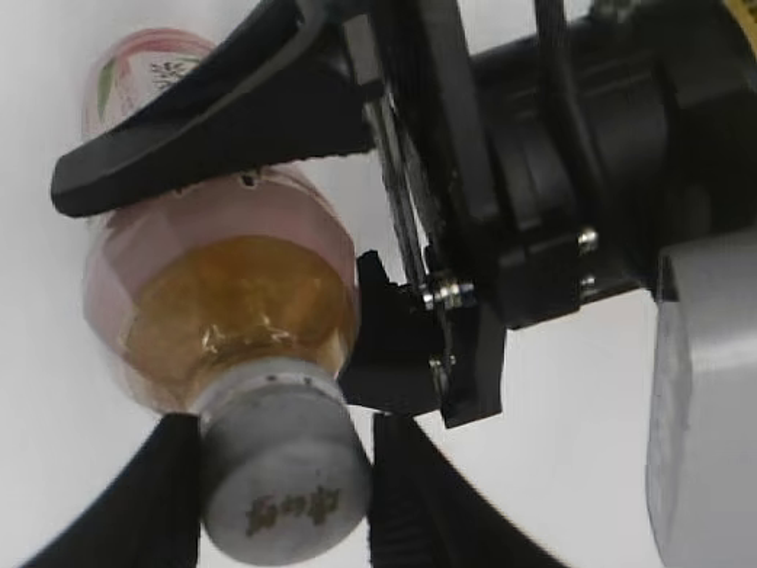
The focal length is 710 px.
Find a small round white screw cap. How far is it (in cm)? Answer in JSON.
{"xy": [279, 488], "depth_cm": 10.9}
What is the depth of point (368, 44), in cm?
13.8
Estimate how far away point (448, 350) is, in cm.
19.0
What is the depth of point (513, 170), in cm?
14.1
